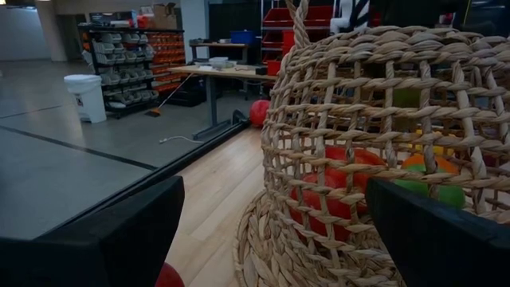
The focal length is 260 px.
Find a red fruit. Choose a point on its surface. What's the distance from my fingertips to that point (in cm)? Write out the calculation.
Where the fingertips would meet: pixel (281, 190), depth ~ 11.0 cm
Red fruit: pixel (259, 108), depth ~ 67.3 cm
Ahead = object depth - fingertip depth = 67.3 - 11.0 = 56.3 cm
Right of the fingertips ~ -0.4 cm
Down from the fingertips ~ -11.6 cm
Total distance = sqrt(ahead**2 + right**2 + down**2) = sqrt(56.3**2 + (-0.4)**2 + (-11.6)**2) = 57.5 cm
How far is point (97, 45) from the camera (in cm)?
307.3
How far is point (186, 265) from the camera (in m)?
0.279
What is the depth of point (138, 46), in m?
3.474
